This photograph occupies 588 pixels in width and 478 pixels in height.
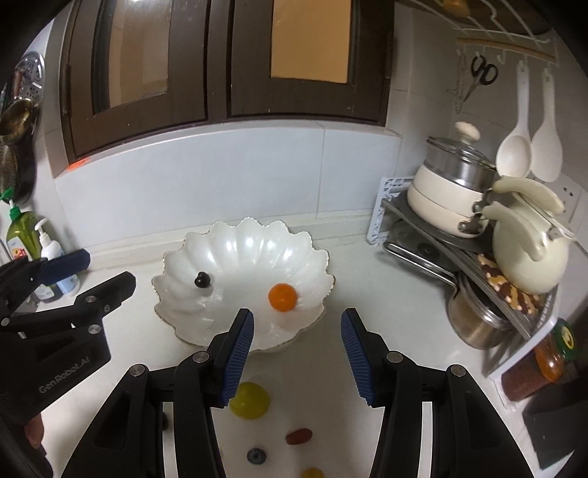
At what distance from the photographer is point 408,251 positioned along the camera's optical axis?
15.17 inches

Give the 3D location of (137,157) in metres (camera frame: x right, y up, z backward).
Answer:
(-0.290, 0.173, -0.310)

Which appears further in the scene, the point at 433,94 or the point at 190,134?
the point at 433,94

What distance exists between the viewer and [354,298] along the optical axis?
391 millimetres

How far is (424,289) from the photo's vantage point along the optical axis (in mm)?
411

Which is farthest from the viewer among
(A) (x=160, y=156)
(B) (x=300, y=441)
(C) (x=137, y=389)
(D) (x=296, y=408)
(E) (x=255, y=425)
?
(A) (x=160, y=156)

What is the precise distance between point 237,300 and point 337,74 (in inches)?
20.01

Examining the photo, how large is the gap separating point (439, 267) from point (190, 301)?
1.460 feet

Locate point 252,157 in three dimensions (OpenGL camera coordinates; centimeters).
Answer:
(-8.2, 17.3, -38.2)

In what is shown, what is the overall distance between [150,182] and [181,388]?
16.43 inches

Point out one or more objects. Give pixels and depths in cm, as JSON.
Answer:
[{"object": "single dark berry", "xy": [202, 279], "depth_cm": 36.9}, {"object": "round yellow fruit", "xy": [250, 400], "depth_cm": 21.1}, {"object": "white countertop", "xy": [368, 279], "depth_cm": 42.7}, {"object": "small dark-red oblong fruit", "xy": [298, 436], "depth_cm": 20.0}, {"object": "pearly white scalloped dish", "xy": [206, 239], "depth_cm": 41.3}, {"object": "small round orange fruit", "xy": [282, 297], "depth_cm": 33.8}]

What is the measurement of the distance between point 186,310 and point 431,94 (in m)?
0.663

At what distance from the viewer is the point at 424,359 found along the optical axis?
0.290 meters

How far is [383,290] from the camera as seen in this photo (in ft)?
1.334

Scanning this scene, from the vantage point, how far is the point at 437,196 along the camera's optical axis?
0.314m

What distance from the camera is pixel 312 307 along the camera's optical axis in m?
0.318

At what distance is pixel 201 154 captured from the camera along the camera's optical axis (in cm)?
35.1

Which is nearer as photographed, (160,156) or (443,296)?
(160,156)
